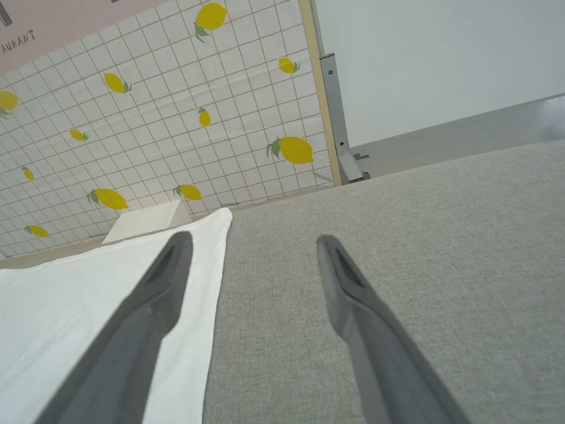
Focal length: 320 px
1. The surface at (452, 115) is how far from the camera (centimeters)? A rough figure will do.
101 centimeters
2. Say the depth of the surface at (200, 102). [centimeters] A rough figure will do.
78 centimeters
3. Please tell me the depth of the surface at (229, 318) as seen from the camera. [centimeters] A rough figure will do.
25 centimeters
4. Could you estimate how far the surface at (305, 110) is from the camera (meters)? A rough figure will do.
0.79 meters
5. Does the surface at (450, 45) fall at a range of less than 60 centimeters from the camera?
no
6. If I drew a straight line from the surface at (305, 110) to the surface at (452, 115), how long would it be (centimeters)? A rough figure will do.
51 centimeters
